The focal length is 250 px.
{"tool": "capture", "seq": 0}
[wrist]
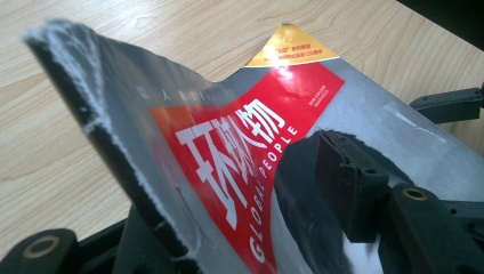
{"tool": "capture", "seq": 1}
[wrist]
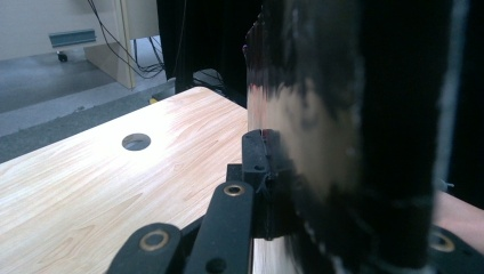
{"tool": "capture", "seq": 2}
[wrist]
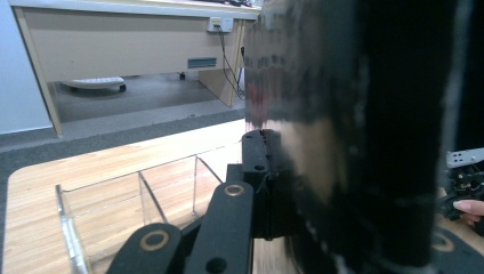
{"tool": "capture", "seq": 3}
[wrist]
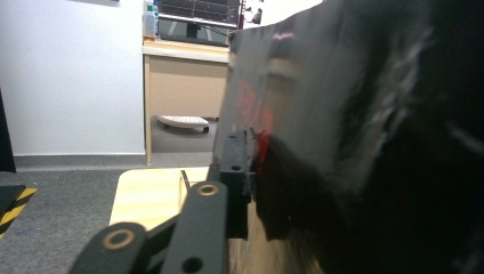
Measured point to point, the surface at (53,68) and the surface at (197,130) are 109.6 cm apart.
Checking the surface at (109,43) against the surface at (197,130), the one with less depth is the surface at (109,43).
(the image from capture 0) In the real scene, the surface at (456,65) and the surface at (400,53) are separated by 6.0 cm, point to point.
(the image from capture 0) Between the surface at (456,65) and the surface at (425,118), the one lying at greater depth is the surface at (456,65).
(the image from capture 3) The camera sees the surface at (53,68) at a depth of 122.2 cm.
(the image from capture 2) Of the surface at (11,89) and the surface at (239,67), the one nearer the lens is the surface at (11,89).
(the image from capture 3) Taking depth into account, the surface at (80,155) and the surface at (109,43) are 66.1 cm apart.
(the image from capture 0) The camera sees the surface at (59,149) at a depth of 13.7 cm.
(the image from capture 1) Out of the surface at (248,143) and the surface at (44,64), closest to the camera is the surface at (248,143).
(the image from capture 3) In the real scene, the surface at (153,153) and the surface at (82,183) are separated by 45.2 cm, point to point.
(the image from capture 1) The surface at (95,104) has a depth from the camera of 147.7 cm.
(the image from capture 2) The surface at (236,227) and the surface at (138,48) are 157.0 cm apart.
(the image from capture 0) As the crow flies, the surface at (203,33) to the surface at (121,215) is 14.7 cm.
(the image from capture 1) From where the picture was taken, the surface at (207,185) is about 39.8 cm away.
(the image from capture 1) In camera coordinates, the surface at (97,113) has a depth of 142.0 cm.
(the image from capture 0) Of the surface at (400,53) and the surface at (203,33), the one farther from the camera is the surface at (400,53).
